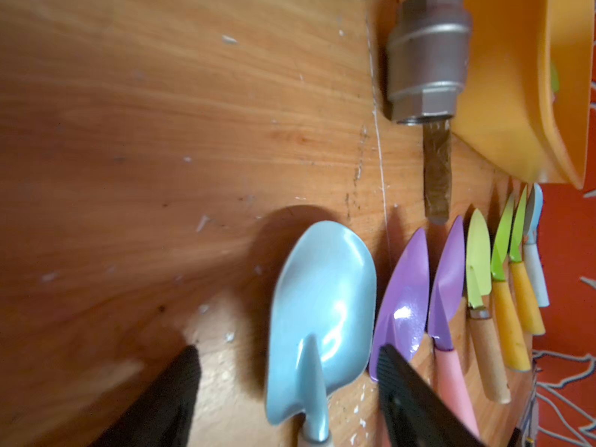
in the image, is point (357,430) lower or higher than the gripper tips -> Lower.
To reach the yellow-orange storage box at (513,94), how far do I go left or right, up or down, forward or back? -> Right by 14.8cm, then up by 7.9cm, then forward by 11.7cm.
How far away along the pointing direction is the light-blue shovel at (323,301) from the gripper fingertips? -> 3.9cm.
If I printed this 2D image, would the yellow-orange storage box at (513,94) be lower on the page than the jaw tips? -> No.
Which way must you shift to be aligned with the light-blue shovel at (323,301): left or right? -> Right.
